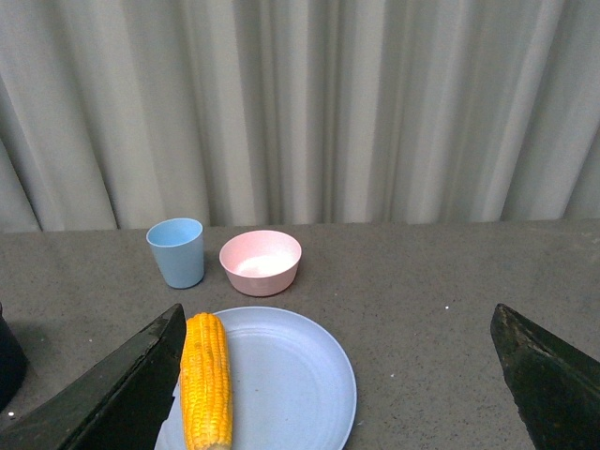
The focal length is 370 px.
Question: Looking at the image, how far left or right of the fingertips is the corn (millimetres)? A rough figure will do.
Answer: 98 to the left

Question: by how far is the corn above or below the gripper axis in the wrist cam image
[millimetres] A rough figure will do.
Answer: 228 down

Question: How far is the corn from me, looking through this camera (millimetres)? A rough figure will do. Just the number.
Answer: 346

